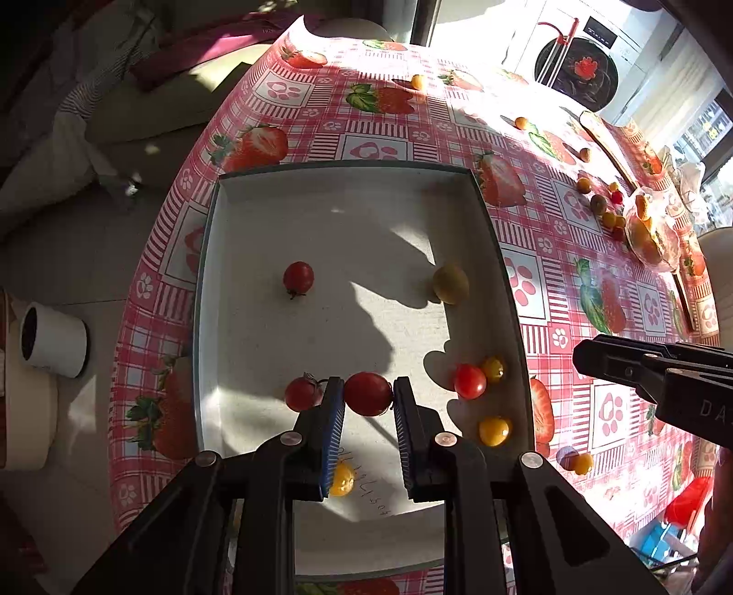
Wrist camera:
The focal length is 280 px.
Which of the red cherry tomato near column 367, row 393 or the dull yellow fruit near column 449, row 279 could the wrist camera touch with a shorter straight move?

the red cherry tomato

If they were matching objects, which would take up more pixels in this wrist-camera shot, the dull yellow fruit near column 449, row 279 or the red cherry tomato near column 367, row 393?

the red cherry tomato

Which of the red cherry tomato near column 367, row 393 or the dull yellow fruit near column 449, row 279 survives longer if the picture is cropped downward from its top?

the red cherry tomato

